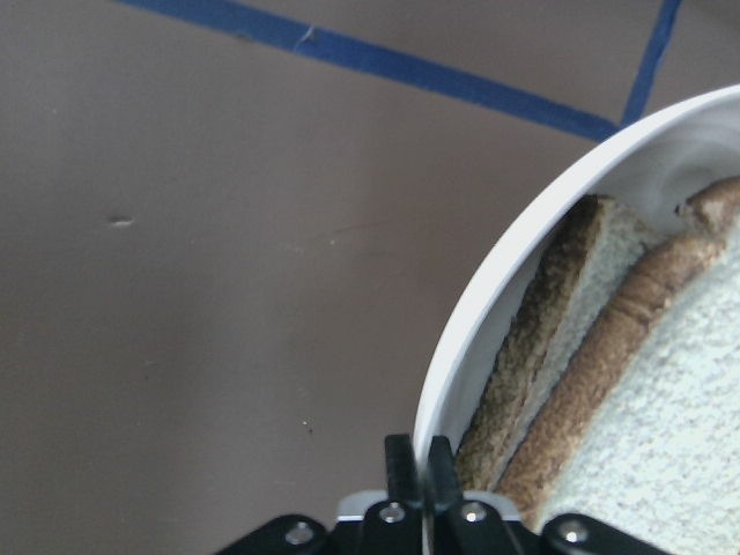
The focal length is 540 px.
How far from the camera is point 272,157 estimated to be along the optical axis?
0.761 ft

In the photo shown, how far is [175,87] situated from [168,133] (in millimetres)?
18

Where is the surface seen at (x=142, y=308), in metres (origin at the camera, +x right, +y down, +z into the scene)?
(-0.099, 0.012, 0.230)

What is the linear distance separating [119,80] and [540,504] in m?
0.21

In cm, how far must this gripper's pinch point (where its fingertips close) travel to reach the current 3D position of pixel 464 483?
1.8

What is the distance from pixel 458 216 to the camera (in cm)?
26.5

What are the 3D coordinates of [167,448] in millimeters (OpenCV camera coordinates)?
(-95, 78, 249)

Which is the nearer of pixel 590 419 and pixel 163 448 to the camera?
pixel 590 419

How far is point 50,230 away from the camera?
0.695ft

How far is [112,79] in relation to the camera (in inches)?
8.10

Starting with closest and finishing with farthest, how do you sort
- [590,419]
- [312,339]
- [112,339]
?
[590,419] → [112,339] → [312,339]

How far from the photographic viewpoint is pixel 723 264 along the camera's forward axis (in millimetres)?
164

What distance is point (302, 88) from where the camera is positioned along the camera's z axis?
0.23 meters

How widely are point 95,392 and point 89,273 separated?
0.05 metres

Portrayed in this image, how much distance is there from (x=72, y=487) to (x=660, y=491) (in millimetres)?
240

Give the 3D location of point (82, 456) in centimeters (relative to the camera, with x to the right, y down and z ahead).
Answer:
(-12.9, 7.8, 23.8)

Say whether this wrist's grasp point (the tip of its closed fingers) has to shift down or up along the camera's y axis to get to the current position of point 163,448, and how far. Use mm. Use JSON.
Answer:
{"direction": "down", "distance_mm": 20}

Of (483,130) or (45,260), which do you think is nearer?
(45,260)

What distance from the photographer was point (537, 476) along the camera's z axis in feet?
0.53

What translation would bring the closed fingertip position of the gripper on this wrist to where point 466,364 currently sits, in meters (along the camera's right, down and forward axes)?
(0.017, -0.031, 0.009)

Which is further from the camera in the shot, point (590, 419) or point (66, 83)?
point (66, 83)

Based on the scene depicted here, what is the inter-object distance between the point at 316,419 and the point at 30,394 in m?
0.12

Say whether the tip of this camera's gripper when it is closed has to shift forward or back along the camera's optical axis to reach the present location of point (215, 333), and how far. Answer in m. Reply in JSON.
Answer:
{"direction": "forward", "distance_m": 0.082}

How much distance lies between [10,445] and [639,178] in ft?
0.87

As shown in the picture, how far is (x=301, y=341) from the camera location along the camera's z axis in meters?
0.26

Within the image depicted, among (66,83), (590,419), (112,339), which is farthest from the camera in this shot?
(112,339)

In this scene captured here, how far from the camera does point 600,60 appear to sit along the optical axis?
268 millimetres
